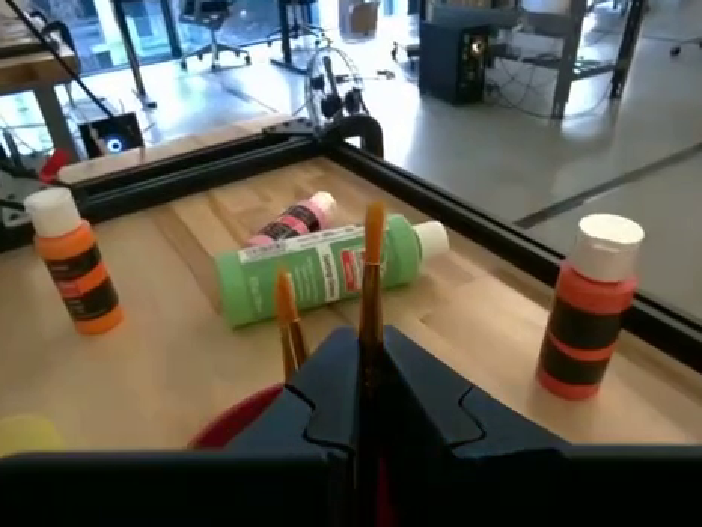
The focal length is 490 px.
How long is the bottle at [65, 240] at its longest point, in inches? I'd put the bottle at [65, 240] at 3.9in.
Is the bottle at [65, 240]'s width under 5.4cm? yep
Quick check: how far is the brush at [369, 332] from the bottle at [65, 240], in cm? My estimate is 26.3cm.
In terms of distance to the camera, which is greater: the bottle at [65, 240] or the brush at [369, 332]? The bottle is further.
